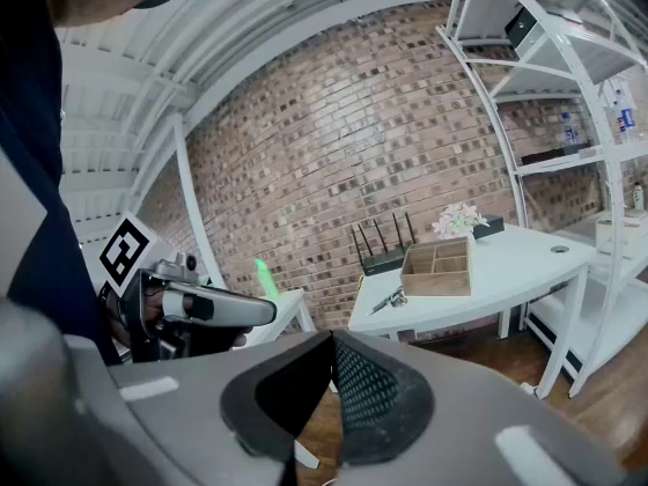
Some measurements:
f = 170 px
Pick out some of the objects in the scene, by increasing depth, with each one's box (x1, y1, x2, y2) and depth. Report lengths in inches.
1. wooden compartment box: [400, 238, 474, 296], 17.6 in
2. white flower bouquet: [433, 203, 488, 240], 21.9 in
3. black box: [473, 215, 505, 240], 25.1 in
4. bright green object: [255, 259, 279, 301], 33.6 in

